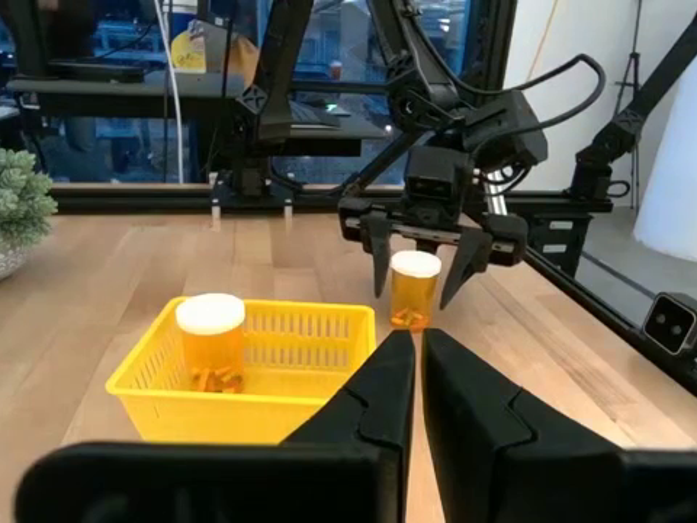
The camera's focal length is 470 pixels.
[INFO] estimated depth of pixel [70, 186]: 0.755 metres.
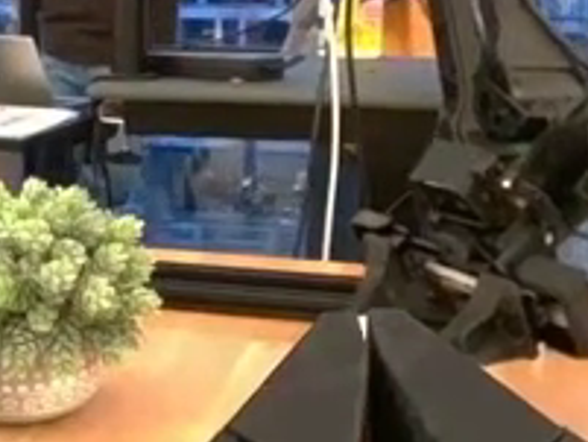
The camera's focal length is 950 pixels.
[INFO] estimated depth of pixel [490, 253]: 0.592 metres.
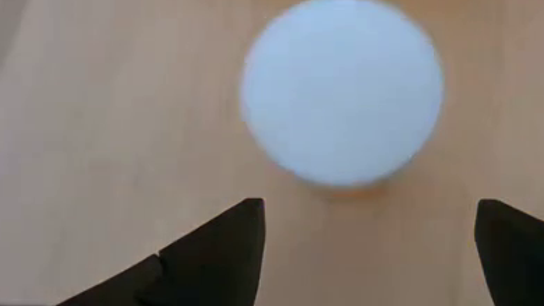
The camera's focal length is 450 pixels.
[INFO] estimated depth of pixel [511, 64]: 0.159 metres.
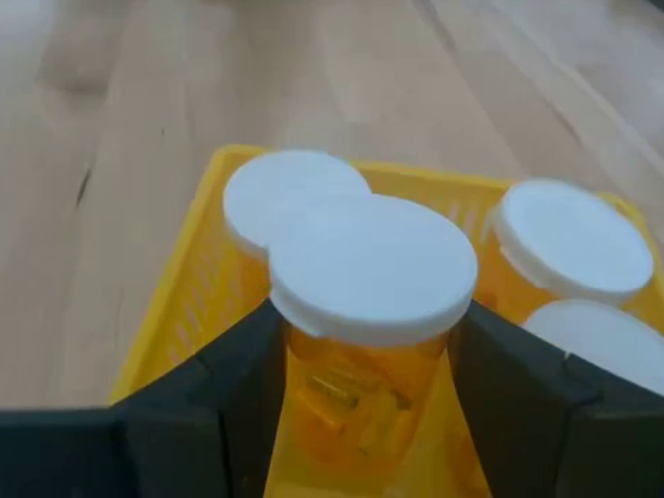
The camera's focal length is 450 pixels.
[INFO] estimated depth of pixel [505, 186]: 0.172 metres.
